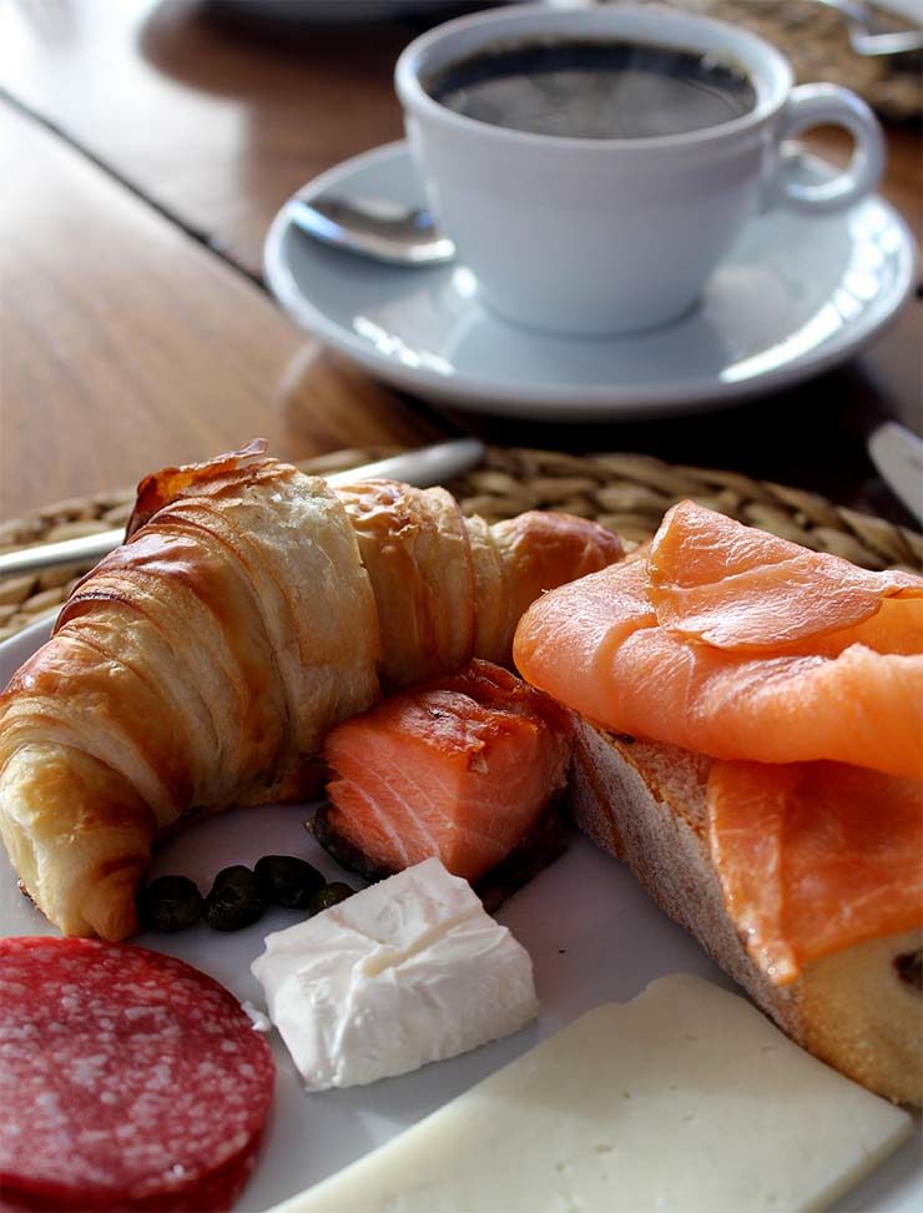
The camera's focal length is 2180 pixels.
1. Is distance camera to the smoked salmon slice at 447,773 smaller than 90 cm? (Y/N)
Y
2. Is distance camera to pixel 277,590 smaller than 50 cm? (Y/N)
Y
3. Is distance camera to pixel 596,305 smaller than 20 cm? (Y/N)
N
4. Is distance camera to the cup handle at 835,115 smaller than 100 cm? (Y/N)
Y
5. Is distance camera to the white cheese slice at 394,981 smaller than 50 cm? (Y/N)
Y
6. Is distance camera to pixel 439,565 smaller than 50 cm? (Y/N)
Y
